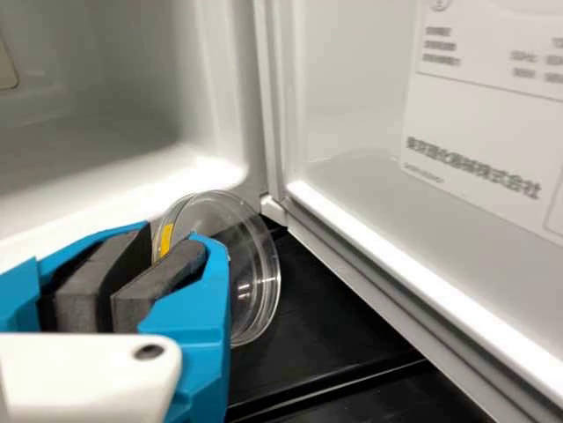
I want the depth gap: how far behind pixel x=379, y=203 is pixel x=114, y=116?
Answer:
approx. 19.7 centimeters
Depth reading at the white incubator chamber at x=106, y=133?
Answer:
approx. 34.4 centimeters
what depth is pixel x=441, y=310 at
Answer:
approx. 15.5 centimeters
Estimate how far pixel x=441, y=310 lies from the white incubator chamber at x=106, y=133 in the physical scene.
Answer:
approx. 30.3 centimeters
